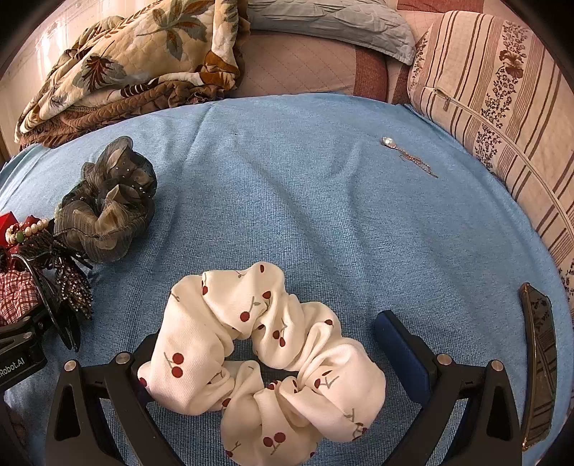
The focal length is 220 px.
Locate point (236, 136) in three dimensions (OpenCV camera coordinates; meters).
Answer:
(-0.054, -0.127, 0.224)

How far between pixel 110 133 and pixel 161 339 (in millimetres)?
415

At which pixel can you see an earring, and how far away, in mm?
[404,155], 225 mm

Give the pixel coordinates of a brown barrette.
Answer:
[538,373]

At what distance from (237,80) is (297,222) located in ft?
1.268

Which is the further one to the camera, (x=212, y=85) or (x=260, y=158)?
(x=212, y=85)

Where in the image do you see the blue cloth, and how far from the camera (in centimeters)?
[287,179], 17.5 centimeters

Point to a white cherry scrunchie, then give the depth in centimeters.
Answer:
(258,355), 8.1 centimeters

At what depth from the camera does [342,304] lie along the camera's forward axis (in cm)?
11.2

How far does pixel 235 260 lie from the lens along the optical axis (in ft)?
0.420

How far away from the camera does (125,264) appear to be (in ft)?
0.397

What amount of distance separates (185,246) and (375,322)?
122mm

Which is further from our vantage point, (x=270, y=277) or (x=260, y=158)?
(x=260, y=158)

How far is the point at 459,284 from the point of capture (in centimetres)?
11.8

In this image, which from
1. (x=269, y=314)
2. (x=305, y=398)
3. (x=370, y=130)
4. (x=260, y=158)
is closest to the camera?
(x=305, y=398)

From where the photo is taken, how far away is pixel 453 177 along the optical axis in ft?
0.688

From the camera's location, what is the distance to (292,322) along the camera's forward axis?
0.082 meters

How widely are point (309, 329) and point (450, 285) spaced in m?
0.109

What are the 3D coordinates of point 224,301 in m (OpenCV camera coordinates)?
(-0.022, 0.021, 0.080)

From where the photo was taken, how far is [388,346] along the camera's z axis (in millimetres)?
86

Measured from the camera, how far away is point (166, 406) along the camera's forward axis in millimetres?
54
